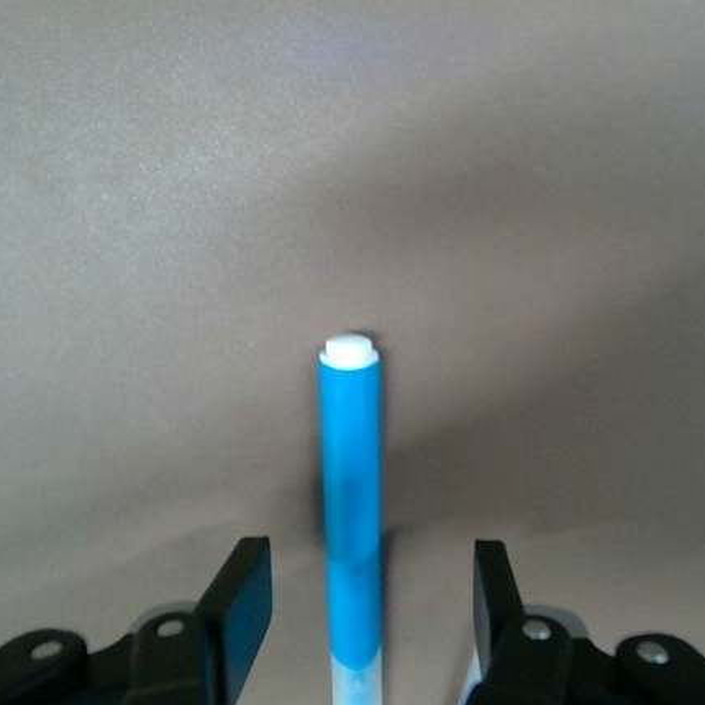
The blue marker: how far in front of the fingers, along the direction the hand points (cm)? approximately 1.1 cm
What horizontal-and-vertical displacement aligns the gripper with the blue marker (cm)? 0.7 cm to the left, then 1.9 cm up
